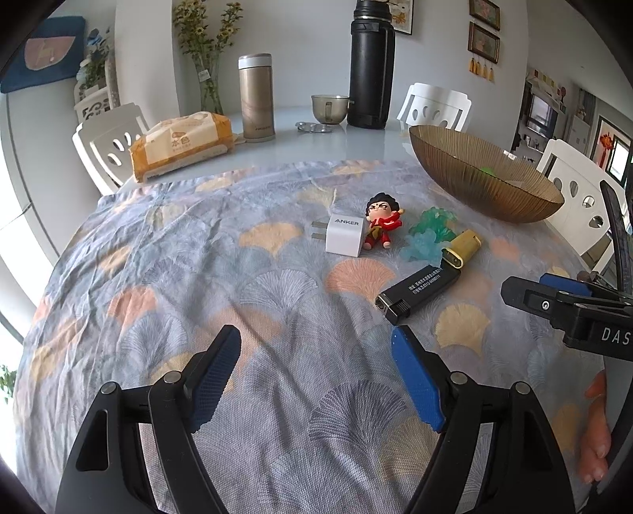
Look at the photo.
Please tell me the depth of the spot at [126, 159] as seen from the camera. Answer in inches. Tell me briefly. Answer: Around 19.1 in.
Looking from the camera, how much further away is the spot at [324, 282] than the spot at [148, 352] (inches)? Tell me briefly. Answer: 2.1 in, approximately.
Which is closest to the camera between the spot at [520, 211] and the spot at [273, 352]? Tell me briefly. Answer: The spot at [273, 352] is closer.
